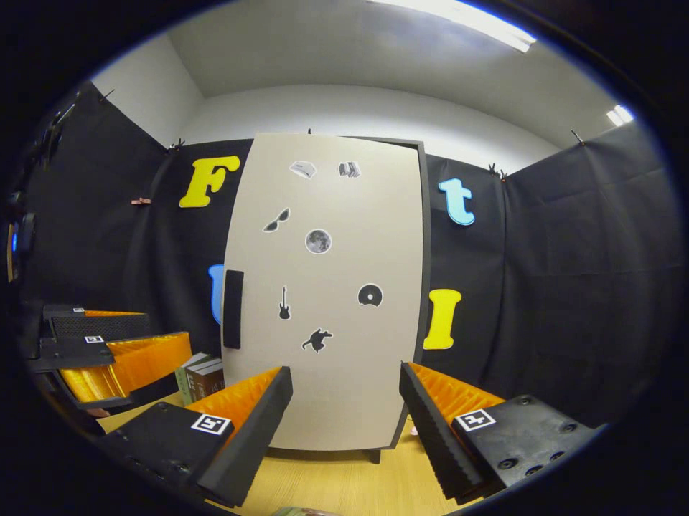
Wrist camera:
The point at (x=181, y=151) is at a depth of 89 cm.
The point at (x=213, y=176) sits 86 cm from the camera.
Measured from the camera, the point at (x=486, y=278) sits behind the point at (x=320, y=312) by 58 cm.
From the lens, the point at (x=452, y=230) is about 97 cm away.
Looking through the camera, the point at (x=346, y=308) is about 37 cm away.
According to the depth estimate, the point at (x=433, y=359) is 86 cm from the camera.
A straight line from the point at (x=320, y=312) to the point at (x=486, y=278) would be 92 cm long.
